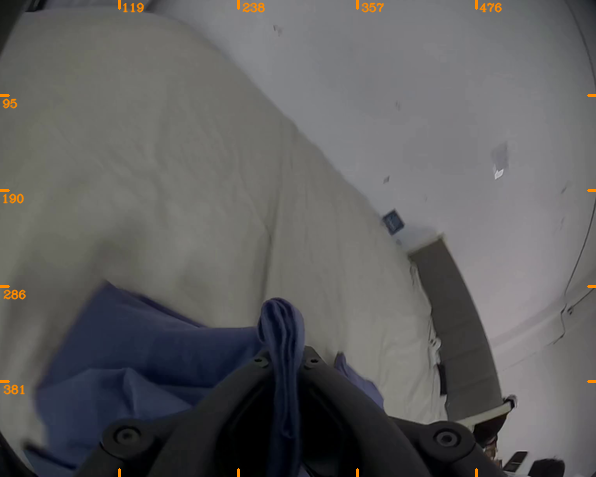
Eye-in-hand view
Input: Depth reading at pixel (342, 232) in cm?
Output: 60.7 centimetres.
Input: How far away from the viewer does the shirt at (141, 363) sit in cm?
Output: About 11.1 centimetres from the camera.
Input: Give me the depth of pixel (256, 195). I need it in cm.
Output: Depth: 36.1 centimetres.
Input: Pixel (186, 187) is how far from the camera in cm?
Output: About 24.9 centimetres from the camera.
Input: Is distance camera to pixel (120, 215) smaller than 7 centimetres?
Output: no
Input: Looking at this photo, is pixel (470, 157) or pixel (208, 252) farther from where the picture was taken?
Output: Pixel (470, 157) is more distant.
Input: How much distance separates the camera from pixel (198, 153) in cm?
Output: Depth: 29.5 centimetres.
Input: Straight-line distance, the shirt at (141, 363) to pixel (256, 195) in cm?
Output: They're about 29.8 centimetres apart.
